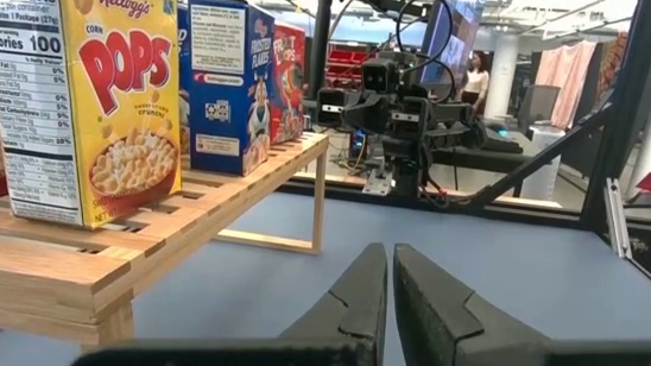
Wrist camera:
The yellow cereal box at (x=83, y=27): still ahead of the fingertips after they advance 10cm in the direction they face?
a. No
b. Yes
a. No
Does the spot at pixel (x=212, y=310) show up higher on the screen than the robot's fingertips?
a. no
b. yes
a. no
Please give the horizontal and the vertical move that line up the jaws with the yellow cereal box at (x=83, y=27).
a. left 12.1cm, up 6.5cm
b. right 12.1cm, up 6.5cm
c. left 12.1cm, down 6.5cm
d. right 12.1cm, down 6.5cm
a. left 12.1cm, up 6.5cm
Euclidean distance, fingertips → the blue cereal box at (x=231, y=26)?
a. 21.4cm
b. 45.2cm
a. 21.4cm
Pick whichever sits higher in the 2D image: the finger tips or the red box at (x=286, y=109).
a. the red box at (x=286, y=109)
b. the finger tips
a. the red box at (x=286, y=109)
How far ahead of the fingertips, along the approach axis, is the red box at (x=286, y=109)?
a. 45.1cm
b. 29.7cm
b. 29.7cm
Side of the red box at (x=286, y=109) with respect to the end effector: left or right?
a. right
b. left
b. left
